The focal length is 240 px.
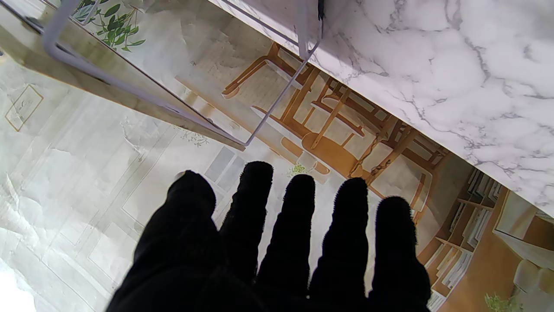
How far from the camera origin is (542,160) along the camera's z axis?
24.2 cm

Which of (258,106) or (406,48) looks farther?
(258,106)

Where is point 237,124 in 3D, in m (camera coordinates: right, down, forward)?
(-0.090, -0.109, 0.621)

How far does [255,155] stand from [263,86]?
0.607 ft

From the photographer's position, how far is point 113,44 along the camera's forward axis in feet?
2.262

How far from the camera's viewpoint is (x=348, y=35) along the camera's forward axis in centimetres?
26.9

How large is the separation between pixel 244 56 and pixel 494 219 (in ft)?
2.514

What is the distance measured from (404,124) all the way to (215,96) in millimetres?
485

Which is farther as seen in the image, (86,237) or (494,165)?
(86,237)

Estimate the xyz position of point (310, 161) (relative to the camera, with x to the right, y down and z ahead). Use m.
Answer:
(0.100, -0.011, 0.612)

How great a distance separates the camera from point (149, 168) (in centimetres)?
62.8

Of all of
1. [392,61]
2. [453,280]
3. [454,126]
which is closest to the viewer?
[392,61]

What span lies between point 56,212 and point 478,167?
3.149ft

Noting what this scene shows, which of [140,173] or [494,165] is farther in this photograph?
[140,173]

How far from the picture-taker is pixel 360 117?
1.942 feet

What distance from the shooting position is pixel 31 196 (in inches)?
26.29

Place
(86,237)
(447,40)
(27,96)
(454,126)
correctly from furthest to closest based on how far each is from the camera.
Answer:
1. (27,96)
2. (86,237)
3. (454,126)
4. (447,40)

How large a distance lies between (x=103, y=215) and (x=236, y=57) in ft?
1.809

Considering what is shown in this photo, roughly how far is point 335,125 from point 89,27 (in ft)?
2.617

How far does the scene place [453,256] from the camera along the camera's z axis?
0.561 meters

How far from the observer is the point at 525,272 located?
586mm

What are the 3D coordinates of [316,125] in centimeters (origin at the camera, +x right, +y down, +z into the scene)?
(11.4, -10.3, 60.8)

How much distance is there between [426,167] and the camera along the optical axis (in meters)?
0.582
